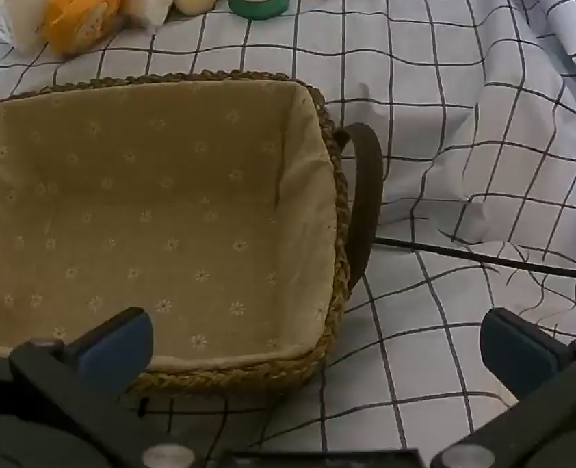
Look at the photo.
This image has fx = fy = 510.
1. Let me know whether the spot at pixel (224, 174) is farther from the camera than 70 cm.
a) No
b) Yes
a) No
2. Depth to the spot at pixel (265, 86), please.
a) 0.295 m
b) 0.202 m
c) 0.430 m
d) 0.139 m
a) 0.295 m
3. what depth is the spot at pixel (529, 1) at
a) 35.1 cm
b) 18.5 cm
a) 35.1 cm
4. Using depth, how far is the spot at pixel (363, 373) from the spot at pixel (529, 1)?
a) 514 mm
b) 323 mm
b) 323 mm
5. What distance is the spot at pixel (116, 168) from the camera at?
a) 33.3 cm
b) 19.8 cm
a) 33.3 cm
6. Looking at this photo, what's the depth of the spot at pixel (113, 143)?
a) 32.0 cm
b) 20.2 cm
a) 32.0 cm
